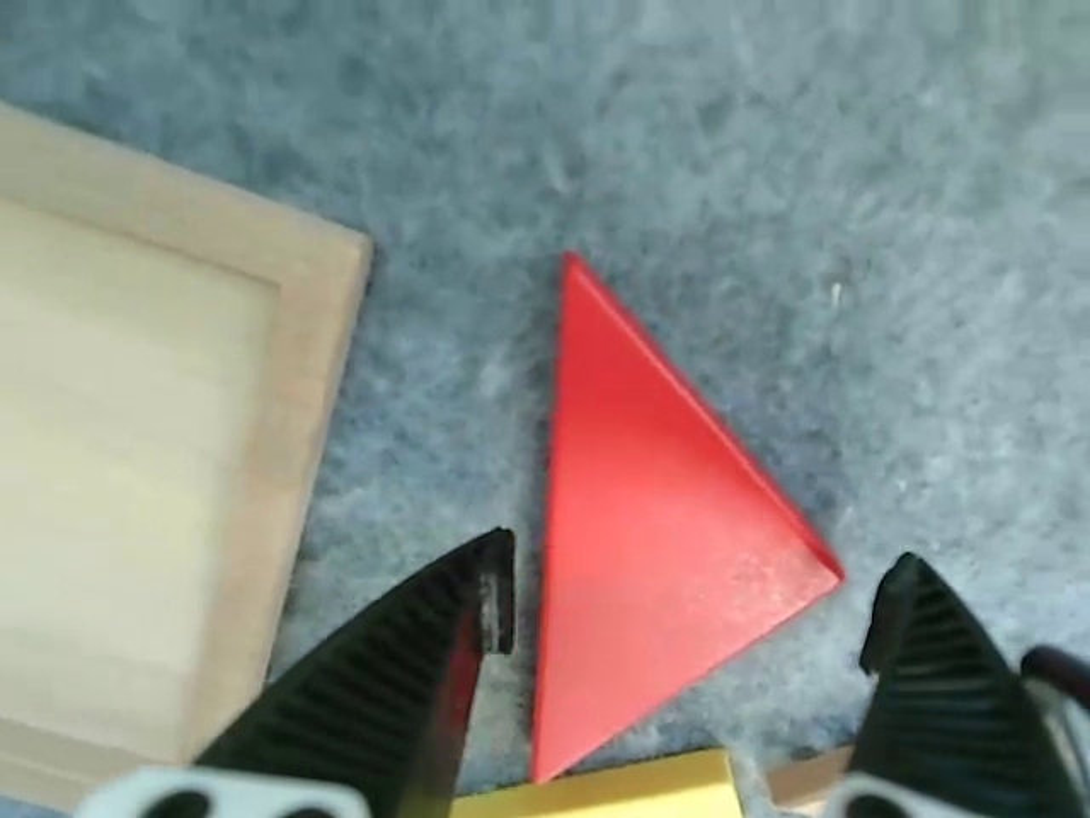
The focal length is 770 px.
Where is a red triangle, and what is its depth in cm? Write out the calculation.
Location: (678, 554)
Opposite edges: (549, 517), (817, 535)
Span in pixels = √((817 - 549)² + (535 - 517)²) = 269 px
Actual span ≈ 4.3 cm
Depth = focal length · actual span / span in pixels = 770 · 4.3 / 269 = 12.3 cm
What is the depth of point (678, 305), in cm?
11.7
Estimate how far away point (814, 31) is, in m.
0.103
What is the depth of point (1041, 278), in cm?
11.4
